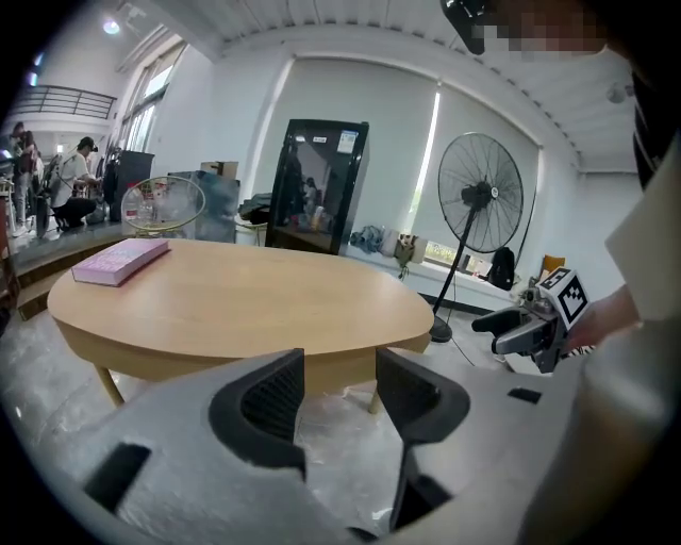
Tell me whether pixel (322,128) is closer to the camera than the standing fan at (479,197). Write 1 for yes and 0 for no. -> 1
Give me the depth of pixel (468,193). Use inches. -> 32.7 inches or so.
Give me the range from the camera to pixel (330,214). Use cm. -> Estimated at 69.5 centimetres.
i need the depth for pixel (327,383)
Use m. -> 0.225 metres or so.
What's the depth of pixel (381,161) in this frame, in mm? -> Its depth is about 1456 millimetres.
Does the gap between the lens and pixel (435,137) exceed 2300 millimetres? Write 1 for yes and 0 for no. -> 0
